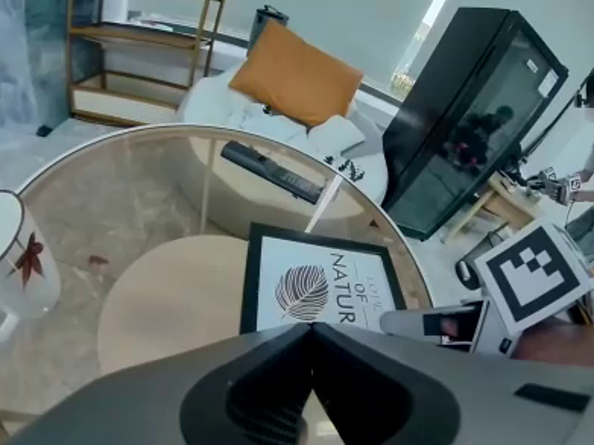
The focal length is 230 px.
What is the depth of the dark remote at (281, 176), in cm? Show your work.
True size ~ 17.3 cm
Opposite edges: (224, 145), (318, 196)
Apparent size = sqrt((318 - 224)**2 + (196 - 145)**2) = 107 px
Distance = focal length * true size / apparent size = 230 * 17.3 / 107 = 37.2 cm
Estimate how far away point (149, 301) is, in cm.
39.0
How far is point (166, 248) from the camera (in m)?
0.473
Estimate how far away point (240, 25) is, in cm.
108.5
